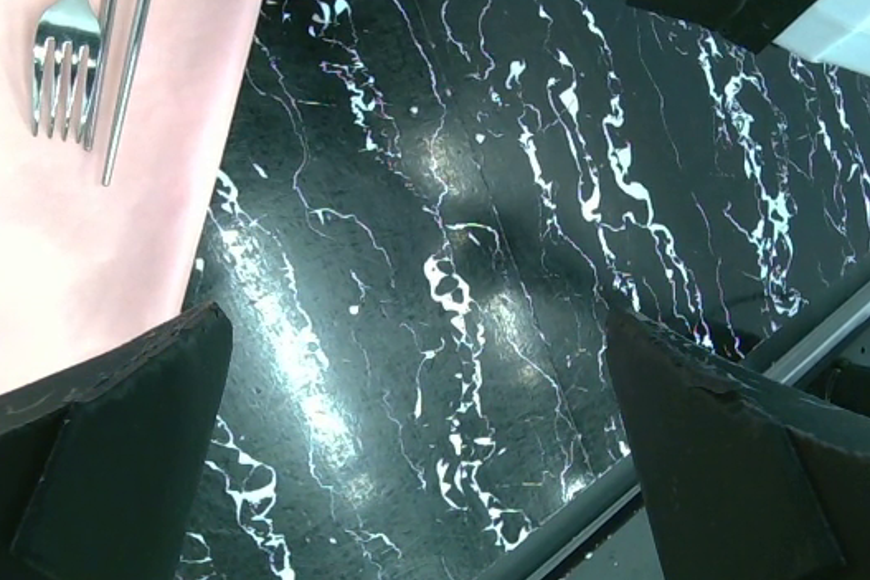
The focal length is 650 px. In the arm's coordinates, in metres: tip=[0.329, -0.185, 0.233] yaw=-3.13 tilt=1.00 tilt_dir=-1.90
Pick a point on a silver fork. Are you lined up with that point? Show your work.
Silver fork: pixel (70, 27)
Where the gripper would land if it went straight down: (233, 287)
Gap right in the picture ≈ -0.082 m
Gap up in the picture ≈ 0.123 m
Picture right, in the arm's axes = (cos(yaw), sin(yaw)) = (cos(-3.13), sin(-3.13)) = (-1.000, -0.012)
Picture up, in the arm's axes = (-sin(yaw), cos(yaw)) = (0.012, -1.000)
Move = gap right · picture right + gap up · picture up = -0.082 · (-1.000, -0.012) + 0.123 · (0.012, -1.000) = (0.083, -0.122) m
Goal = tip + move = (0.329, -0.185) + (0.083, -0.122) = (0.412, -0.307) m
Distance to move = √(0.083² + (-0.122)²) = 0.148 m
Lined up (within 0.02 m)? 0.148 ≥ 0.02, so no
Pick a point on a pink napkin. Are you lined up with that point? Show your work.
Pink napkin: pixel (33, 266)
Where the gripper would land if it went straight down: (233, 287)
Gap right in the picture ≈ -0.093 m
Gap up in the picture ≈ 0.010 m
Picture right, in the arm's axes = (cos(yaw), sin(yaw)) = (cos(-3.13), sin(-3.13)) = (-1.000, -0.012)
Picture up, in the arm's axes = (-sin(yaw), cos(yaw)) = (0.012, -1.000)
Move = gap right · picture right + gap up · picture up = -0.093 · (-1.000, -0.012) + 0.010 · (0.012, -1.000) = (0.093, -0.009) m
Goal = tip + move = (0.329, -0.185) + (0.093, -0.009) = (0.422, -0.194) m
Distance to move = √(0.093² + (-0.009)²) = 0.093 m
Lined up (within 0.02 m)? 0.093 ≥ 0.02, so no
